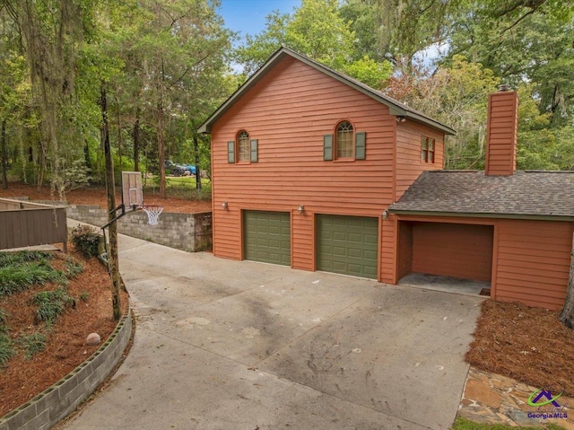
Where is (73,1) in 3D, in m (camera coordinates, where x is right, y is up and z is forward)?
(-3.47, 3.47, 5.90)

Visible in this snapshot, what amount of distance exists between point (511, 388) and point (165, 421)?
448 centimetres

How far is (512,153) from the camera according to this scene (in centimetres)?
1005

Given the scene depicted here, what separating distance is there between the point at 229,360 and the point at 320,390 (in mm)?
1569

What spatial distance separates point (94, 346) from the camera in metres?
5.42

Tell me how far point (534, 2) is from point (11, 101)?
51.9ft

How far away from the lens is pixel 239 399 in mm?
4621

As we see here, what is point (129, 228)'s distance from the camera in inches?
586

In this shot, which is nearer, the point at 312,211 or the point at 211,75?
the point at 312,211

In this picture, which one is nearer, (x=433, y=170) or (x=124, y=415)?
(x=124, y=415)

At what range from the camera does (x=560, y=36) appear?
19.4 metres

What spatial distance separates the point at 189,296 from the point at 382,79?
16220mm

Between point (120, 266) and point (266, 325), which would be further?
point (120, 266)

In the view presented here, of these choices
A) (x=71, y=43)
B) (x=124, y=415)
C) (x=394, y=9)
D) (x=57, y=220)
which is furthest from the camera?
(x=57, y=220)

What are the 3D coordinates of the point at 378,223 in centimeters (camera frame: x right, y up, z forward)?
(252, -22, 994)

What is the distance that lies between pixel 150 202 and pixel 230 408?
44.4 feet

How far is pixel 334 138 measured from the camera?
34.0 ft

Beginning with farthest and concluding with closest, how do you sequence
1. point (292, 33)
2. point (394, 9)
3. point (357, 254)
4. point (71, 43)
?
point (292, 33) > point (357, 254) > point (394, 9) > point (71, 43)

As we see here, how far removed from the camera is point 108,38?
1310 cm

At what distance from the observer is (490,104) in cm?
1005

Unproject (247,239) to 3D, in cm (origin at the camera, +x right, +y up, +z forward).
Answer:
(-139, -84, 1262)

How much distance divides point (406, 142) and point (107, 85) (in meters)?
10.5

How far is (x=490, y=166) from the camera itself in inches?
407
